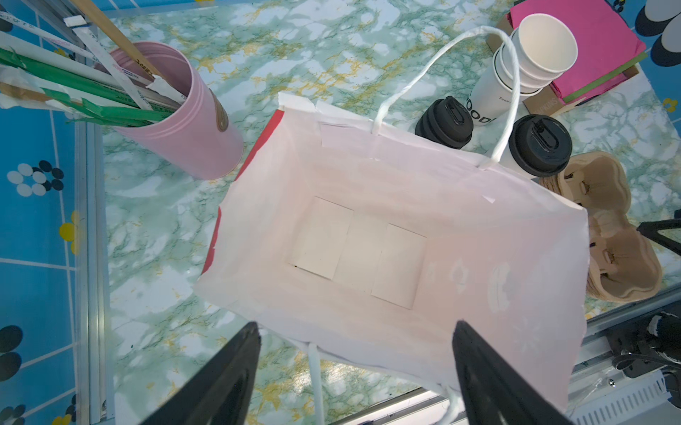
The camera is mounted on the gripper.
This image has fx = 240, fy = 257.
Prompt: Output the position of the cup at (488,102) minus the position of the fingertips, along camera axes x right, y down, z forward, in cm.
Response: (22.5, -19.9, 31.1)

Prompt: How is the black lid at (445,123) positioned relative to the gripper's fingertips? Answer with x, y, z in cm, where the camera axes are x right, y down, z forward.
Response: (14.8, -16.3, 29.7)

